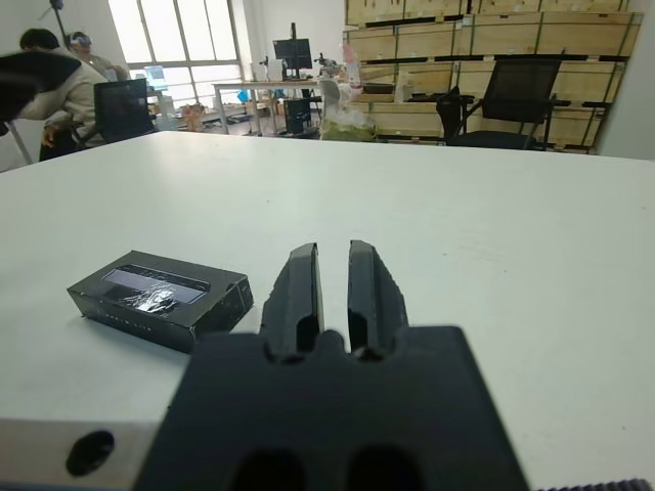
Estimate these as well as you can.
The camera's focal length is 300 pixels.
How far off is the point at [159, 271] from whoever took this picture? Looks like 22.3 cm.
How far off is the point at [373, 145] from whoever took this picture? Looks like 65.7 cm.
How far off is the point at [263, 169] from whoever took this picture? Looks like 53.3 cm.
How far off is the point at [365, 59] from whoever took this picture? Looks like 302.5 cm.
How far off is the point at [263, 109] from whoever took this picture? Looks like 465.7 cm.
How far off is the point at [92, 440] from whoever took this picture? Looks like 14.2 cm.
